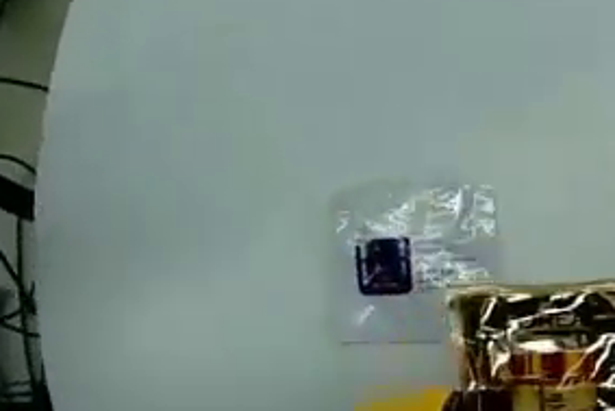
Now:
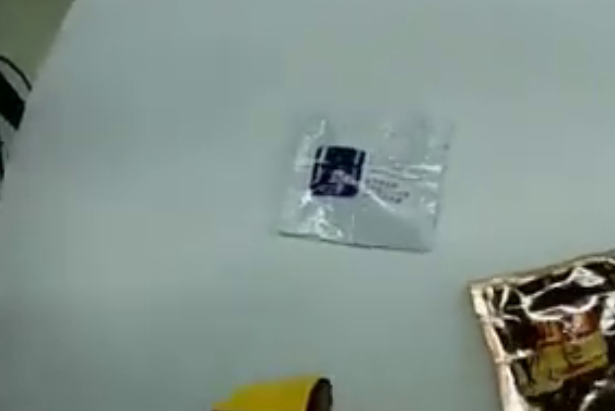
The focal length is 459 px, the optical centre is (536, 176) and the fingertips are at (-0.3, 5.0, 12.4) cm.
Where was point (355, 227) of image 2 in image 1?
[417, 321]
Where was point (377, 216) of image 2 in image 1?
[436, 307]
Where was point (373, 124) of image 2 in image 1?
[405, 200]
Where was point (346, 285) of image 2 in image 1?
[423, 381]
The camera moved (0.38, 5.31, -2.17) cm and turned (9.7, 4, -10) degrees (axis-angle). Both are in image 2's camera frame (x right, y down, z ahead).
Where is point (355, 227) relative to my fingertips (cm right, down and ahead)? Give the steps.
Same point in image 1: (417, 321)
Lens distortion: small
With the camera's turn undone = (417, 321) rotated by (-9.7, -4, 10) degrees = (340, 388)
Disparity in y = 388 - 227 = 161 px
Pixels from centre = 388 - 176 = 212 px
Depth = (focal length * move down - pixels from centre * move ahead) / disparity = (459 * 5.31 - 212 * (-2.17)) / 161 = (2437.29 - (-460.04)) / 161 = 2897.33 / 161 = 18.0 cm
Right of the camera: about -7.5 cm
Down from the camera: about 2.1 cm
From the fingertips = (right, down, depth) - fingertips = (-7.5, 2.1, 18.0) - (-0.3, 5.0, 12.4) = (-7.2, -2.9, 5.6) cm
Between the fingers? no
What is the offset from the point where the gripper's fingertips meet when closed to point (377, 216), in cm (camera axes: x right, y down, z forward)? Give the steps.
Same point in image 1: (436, 307)
Lens distortion: small
With the camera's turn undone = (436, 307) rotated by (-9.7, -4, 10) degrees = (364, 375)
Disparity in y = 375 - 216 = 159 px
Pixels from centre = 375 - 176 = 199 px
Depth = (focal length * move down - pixels from centre * move ahead) / disparity = (459 * 5.31 - 199 * (-2.17)) / 159 = (2437.29 - (-431.83)) / 159 = 2869.12 / 159 = 18.0 cm
Right of the camera: about -6.6 cm
Down from the camera: about 1.7 cm
From the fingertips = (right, down, depth) - fingertips = (-6.6, 1.7, 18.0) - (-0.3, 5.0, 12.4) = (-6.3, -3.3, 5.6) cm
Between the fingers? no
